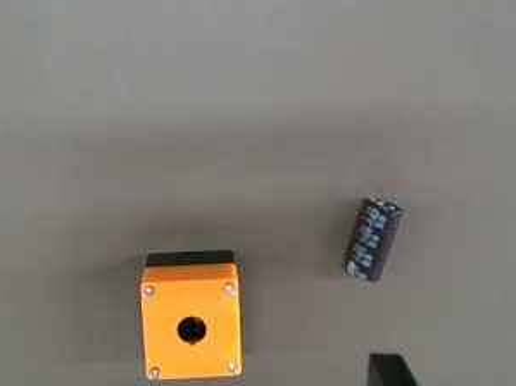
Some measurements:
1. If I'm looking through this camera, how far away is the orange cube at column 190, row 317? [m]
0.509 meters
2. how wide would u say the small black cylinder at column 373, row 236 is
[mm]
34 millimeters
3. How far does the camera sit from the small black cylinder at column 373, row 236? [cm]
53.3 centimeters
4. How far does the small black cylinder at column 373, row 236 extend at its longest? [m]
0.067 meters
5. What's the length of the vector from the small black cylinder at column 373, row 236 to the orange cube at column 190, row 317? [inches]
6.2 inches
